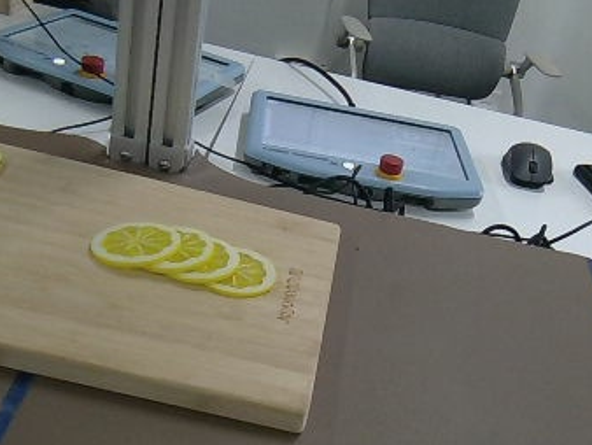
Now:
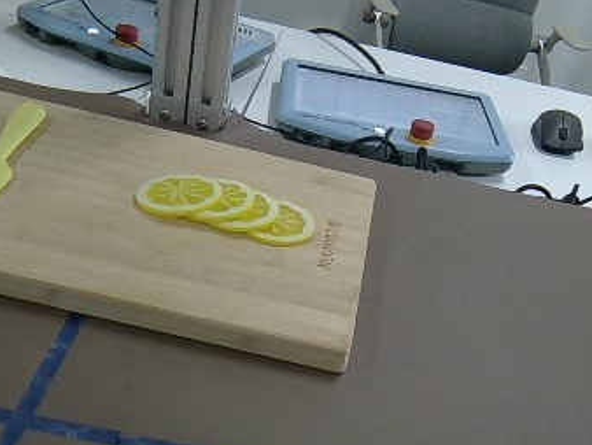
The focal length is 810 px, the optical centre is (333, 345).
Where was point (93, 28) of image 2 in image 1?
[59, 59]
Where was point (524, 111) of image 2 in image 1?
[494, 143]
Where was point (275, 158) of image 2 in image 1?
[237, 202]
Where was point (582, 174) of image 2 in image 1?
[552, 208]
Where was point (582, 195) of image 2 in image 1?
[550, 235]
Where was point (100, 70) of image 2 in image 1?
[66, 102]
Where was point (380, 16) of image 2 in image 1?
[354, 41]
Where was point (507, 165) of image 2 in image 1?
[476, 200]
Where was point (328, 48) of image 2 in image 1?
[299, 78]
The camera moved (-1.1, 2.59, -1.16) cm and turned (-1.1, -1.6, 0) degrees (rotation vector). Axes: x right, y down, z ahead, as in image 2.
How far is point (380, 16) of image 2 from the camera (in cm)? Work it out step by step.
Same point in image 1: (354, 41)
Lens distortion: small
Without the rotation = (354, 41) rotated by (1.1, 1.6, 0) degrees = (377, 23)
Shift in y = 23 - 16 = 7 px, too small to triangulate
Estimated depth ~ 207.8 cm
